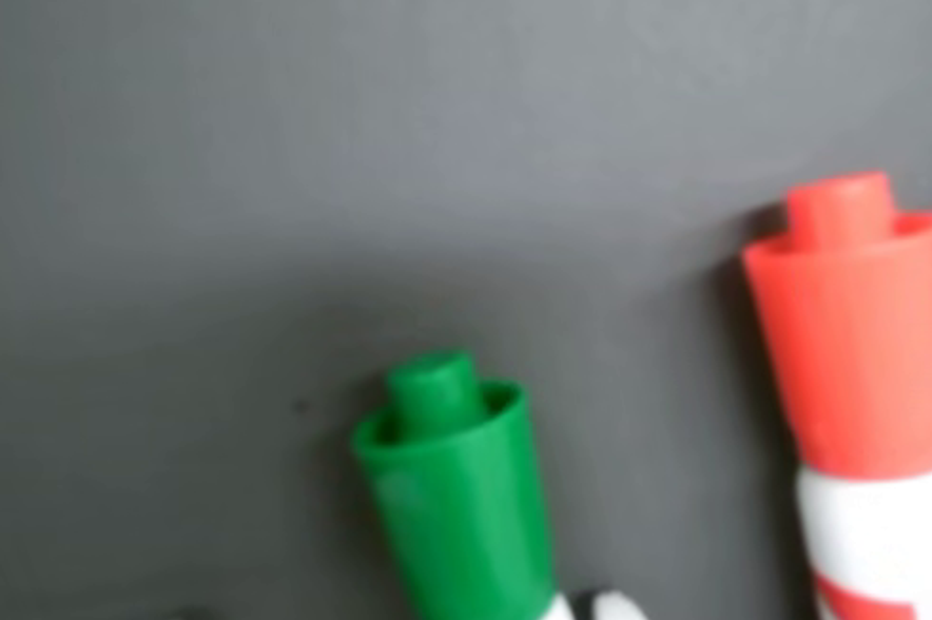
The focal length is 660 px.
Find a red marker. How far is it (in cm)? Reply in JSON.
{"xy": [854, 288], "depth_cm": 6.7}
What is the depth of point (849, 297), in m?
0.07
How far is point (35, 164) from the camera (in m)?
0.09
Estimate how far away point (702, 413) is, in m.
0.09
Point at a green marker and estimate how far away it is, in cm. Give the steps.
Location: (444, 451)
Edge pixels: (399, 563), (548, 530)
Apparent size = √((548 - 399)² + (563 - 530)²) = 153 px
Actual size ≈ 1.7 cm
Distance = focal length × actual size / apparent size = 660 × 1.7 / 153 = 7.3 cm
